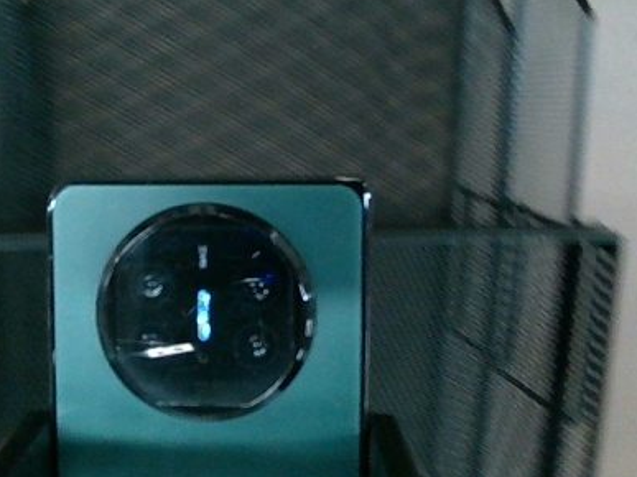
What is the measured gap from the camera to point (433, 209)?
1.310 feet

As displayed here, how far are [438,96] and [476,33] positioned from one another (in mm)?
41

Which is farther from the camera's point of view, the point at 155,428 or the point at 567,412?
the point at 567,412

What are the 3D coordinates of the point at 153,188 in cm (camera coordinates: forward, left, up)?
(13.4, 3.5, 1.1)

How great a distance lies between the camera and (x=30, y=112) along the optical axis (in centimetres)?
29.5

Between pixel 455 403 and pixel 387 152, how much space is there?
0.162 metres

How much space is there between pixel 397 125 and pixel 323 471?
272 mm

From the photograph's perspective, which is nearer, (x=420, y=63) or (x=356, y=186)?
(x=356, y=186)

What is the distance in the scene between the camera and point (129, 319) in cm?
13.5

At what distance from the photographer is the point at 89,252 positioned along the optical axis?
0.444 feet

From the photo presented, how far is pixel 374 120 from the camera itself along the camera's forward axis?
379mm

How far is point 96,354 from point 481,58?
30.0 centimetres

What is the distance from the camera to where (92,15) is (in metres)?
0.330

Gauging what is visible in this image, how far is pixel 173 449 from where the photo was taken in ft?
0.458

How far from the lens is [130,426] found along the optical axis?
0.139 metres

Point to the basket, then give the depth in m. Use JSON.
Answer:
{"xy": [270, 107], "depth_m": 0.363}

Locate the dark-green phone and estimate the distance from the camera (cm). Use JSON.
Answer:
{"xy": [206, 387], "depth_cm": 13.6}

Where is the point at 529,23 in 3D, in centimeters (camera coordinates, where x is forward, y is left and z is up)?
(30.9, -10.0, 10.3)

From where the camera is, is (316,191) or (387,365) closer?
(316,191)
